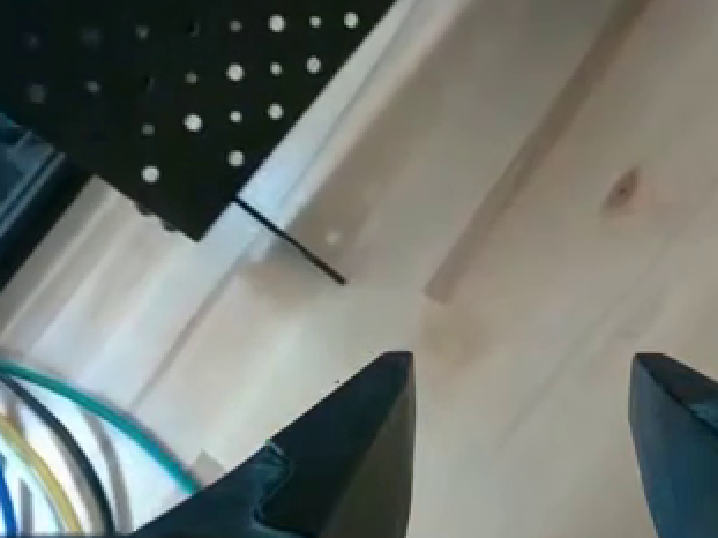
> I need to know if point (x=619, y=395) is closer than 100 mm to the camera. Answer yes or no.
No
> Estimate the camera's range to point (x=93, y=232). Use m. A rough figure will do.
0.40 m
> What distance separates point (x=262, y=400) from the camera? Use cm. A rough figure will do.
30 cm
